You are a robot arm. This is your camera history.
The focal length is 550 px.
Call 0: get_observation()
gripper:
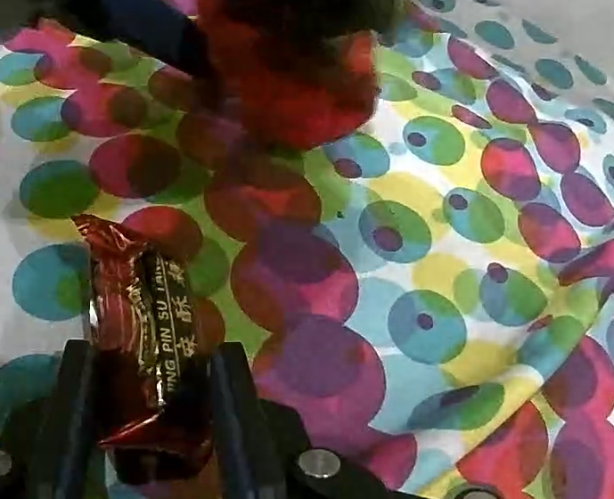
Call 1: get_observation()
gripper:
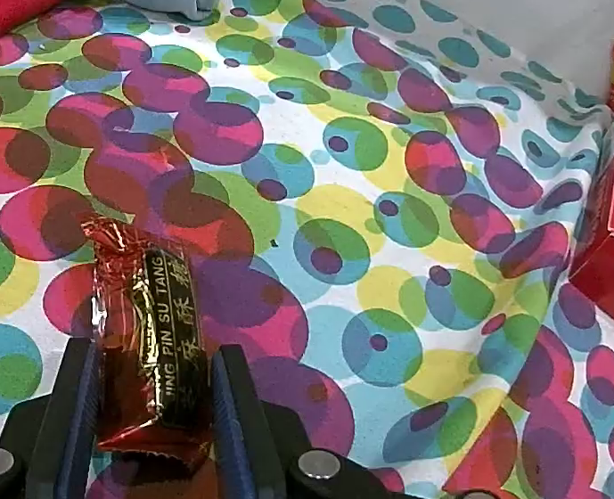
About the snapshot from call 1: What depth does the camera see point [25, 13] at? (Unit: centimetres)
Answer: 19.0 cm, roughly.
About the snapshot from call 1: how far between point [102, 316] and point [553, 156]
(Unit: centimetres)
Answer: I get 21.8 cm.
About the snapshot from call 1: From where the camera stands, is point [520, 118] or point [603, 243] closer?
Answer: Point [603, 243], it seems.
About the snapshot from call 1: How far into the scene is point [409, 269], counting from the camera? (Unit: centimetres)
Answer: Roughly 17.3 cm.
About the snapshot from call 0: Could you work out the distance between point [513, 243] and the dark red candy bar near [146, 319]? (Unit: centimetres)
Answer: About 13.0 cm.
